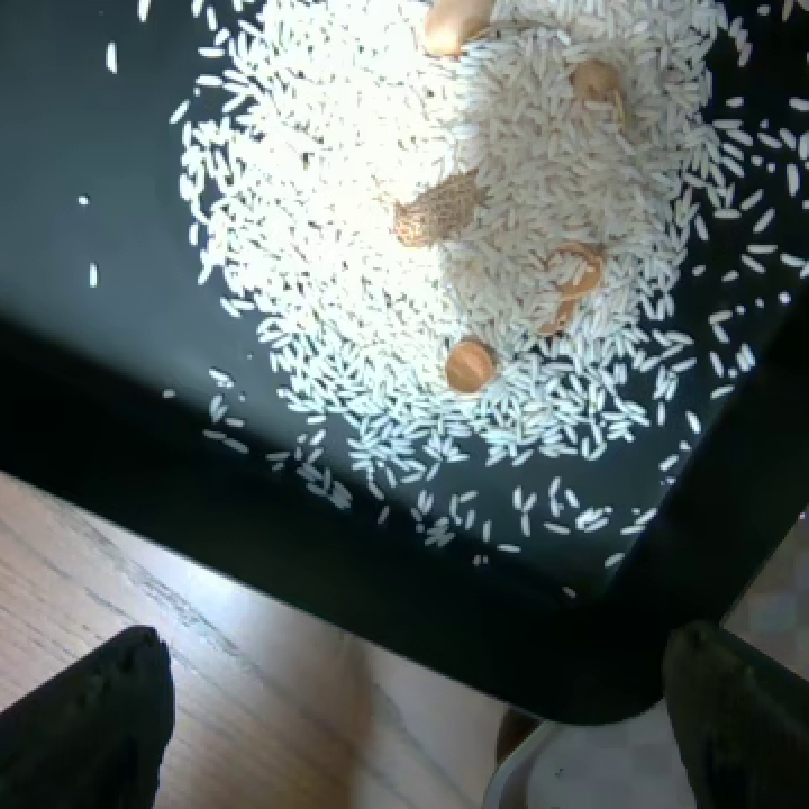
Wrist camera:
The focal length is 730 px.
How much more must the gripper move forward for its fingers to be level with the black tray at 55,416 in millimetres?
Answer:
103 millimetres
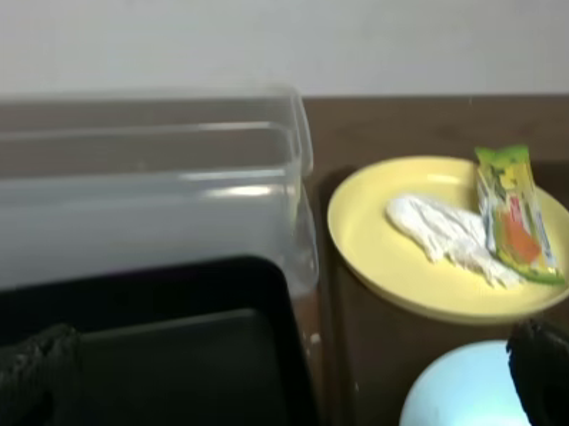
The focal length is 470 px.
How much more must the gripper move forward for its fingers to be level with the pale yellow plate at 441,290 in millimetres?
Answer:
180 millimetres
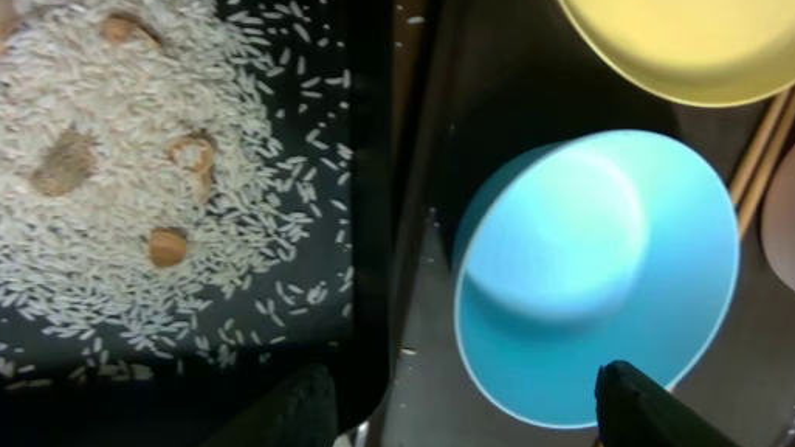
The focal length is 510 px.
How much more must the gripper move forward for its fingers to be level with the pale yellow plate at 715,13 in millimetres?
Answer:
167 millimetres
